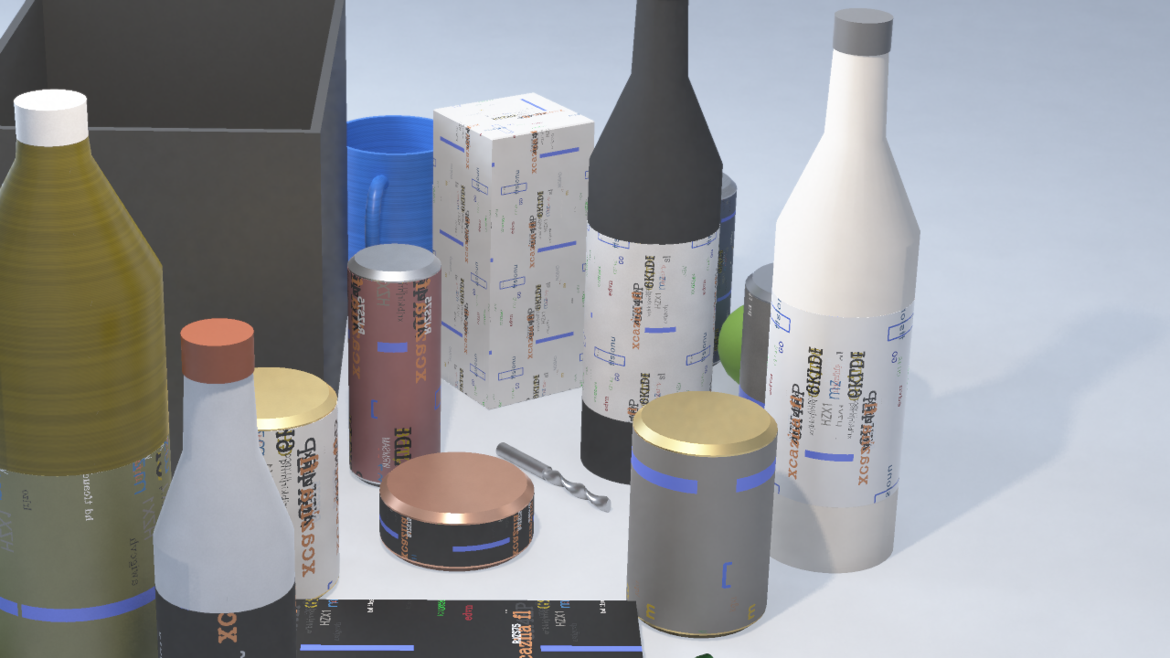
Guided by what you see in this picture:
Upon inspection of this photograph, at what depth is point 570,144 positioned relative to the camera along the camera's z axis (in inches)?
57.33

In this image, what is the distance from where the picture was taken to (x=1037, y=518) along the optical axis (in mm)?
1372

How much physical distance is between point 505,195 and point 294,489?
29.1 centimetres

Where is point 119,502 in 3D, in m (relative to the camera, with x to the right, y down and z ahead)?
(-0.204, 0.076, 1.053)

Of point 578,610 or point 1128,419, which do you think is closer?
point 578,610

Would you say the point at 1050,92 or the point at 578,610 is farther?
the point at 1050,92

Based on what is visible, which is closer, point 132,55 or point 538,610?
point 538,610

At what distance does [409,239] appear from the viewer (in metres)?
1.646

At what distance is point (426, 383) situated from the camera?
53.70 inches

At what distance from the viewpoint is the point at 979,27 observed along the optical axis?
2368 millimetres

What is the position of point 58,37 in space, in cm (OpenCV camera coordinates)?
(-34.2, -18.9, 155.7)

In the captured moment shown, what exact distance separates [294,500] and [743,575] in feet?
0.761

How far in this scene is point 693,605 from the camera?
1222mm

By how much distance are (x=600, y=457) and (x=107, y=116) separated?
427 millimetres

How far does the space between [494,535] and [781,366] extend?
17.9 centimetres

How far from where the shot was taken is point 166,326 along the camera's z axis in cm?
132.1

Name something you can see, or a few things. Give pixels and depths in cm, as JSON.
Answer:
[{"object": "can", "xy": [456, 511], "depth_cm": 128.3}]

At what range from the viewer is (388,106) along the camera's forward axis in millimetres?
2071
